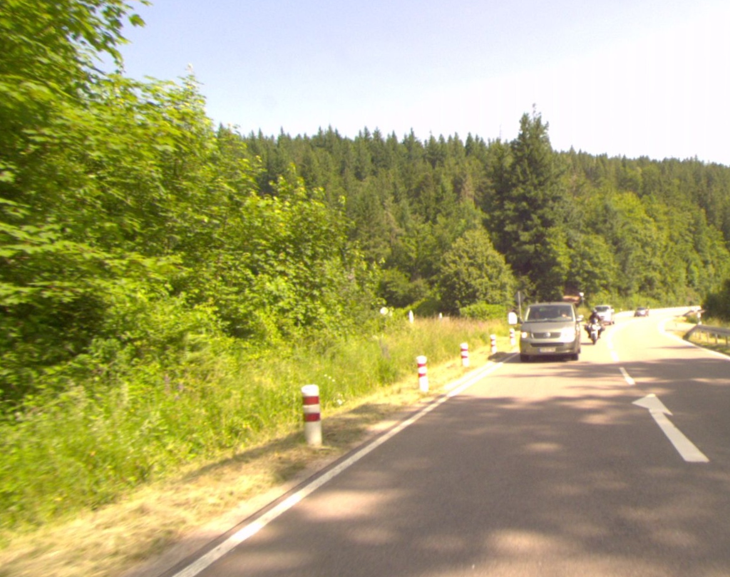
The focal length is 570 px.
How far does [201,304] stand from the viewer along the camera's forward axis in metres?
13.9

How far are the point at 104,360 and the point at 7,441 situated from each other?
1.63 meters

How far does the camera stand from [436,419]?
9.30 meters

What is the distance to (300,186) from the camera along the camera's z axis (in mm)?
16224

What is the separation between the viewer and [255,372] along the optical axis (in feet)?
35.6

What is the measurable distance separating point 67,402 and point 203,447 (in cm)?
156

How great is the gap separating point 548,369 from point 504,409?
22.0 ft

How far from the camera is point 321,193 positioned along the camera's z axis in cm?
1628

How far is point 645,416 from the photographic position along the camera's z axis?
7.94m

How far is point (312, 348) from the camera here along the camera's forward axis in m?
14.4

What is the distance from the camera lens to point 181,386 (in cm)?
974

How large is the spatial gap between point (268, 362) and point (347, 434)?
348 centimetres

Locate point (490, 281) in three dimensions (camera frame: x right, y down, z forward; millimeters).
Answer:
(15396, -843, 67610)

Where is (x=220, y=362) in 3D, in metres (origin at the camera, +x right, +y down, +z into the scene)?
(-2.10, 1.22, 10.26)

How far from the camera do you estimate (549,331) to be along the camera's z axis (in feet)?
59.2

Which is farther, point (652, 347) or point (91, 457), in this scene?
point (652, 347)

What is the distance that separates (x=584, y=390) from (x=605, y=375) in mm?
2676

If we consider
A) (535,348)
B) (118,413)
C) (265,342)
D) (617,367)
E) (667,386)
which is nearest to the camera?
(118,413)

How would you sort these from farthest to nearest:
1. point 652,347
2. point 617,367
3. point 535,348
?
1. point 652,347
2. point 535,348
3. point 617,367

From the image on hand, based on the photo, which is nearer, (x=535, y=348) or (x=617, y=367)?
(x=617, y=367)

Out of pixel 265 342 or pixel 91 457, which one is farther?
pixel 265 342

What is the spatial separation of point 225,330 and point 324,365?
8.98 feet

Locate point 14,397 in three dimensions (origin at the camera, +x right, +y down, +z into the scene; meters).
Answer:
(-3.43, 1.17, 7.35)
